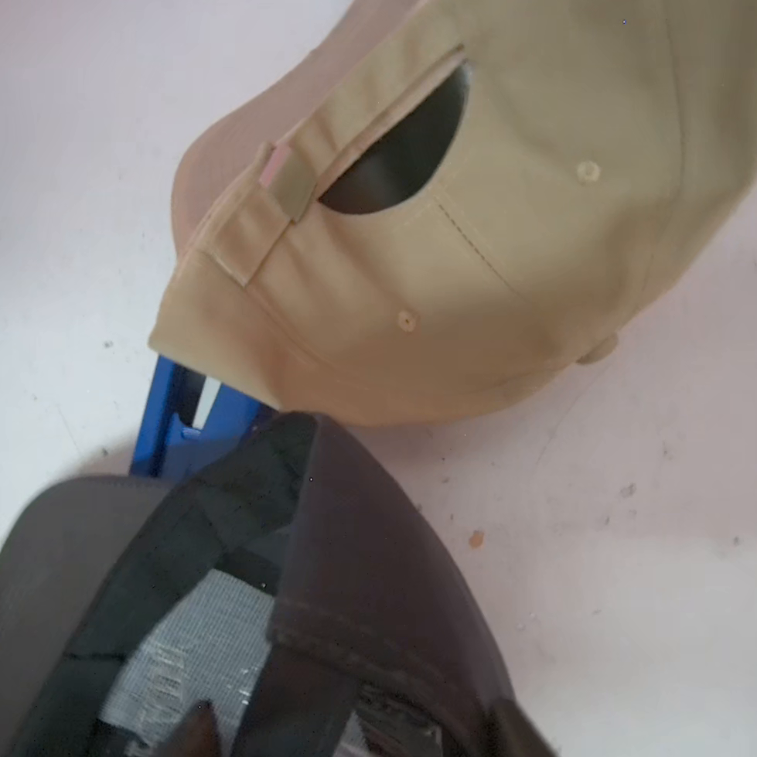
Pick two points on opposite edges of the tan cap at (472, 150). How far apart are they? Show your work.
Real size ≈ 13.6 cm
Endpoints: (378, 44), (624, 321)
Apparent size = sqrt((624 - 378)^2 + (321 - 44)^2) = 370 px
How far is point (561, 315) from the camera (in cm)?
19.7
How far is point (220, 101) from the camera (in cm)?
28.8
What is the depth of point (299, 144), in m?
0.20
